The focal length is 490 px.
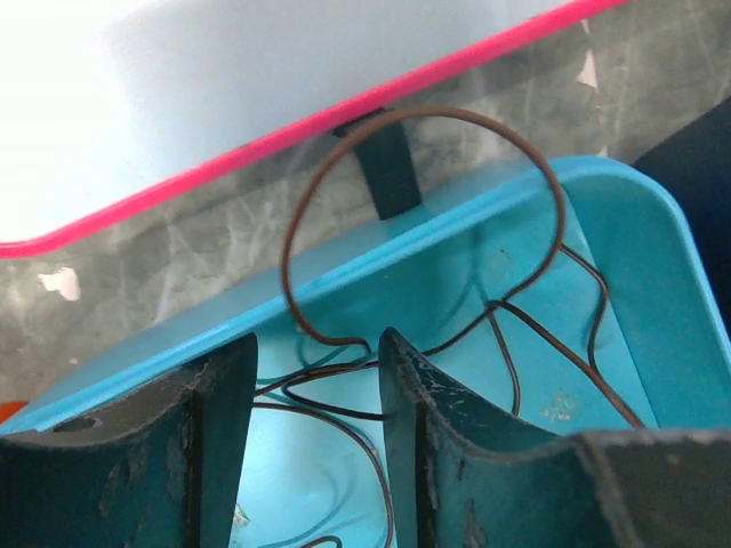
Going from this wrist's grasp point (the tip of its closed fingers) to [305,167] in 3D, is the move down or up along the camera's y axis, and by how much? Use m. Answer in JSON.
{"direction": "up", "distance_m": 0.052}

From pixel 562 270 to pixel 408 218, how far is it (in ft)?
0.209

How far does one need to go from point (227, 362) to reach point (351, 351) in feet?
0.197

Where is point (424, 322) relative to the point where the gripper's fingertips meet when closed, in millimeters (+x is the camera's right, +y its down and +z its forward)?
(34, -2, 15)

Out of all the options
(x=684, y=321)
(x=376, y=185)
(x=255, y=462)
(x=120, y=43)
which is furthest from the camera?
(x=255, y=462)

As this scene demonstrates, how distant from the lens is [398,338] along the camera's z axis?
0.131 m

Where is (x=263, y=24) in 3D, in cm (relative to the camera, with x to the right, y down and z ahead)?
(-2.2, -5.3, 10.4)

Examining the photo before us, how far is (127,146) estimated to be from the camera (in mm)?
118

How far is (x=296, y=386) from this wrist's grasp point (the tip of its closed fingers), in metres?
0.029

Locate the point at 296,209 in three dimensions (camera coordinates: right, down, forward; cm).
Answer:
(-2.2, -2.0, 15.4)

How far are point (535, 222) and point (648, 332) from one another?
0.045 meters

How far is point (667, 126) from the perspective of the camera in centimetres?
15.5

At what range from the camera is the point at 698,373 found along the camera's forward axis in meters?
0.126

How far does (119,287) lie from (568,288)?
147 millimetres

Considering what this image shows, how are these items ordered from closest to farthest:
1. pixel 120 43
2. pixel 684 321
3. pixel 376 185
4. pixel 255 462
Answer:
pixel 120 43
pixel 684 321
pixel 376 185
pixel 255 462

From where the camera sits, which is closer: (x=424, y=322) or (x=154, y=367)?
(x=154, y=367)

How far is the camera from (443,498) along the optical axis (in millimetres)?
69

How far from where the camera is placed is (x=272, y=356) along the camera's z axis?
0.539ft

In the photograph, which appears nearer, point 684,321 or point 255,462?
point 684,321

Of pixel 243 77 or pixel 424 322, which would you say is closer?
pixel 243 77

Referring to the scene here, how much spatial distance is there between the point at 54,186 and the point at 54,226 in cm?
1.4

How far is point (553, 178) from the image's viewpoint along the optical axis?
10.6 cm

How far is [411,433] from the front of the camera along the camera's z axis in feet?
0.312

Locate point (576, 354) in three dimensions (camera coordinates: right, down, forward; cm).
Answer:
(6.9, 2.7, 16.6)

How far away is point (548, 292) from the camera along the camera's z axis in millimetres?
162

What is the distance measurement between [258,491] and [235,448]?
6.2 centimetres

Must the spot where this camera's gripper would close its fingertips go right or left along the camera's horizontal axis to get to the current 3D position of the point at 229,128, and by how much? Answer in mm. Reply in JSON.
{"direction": "left", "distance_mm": 19}
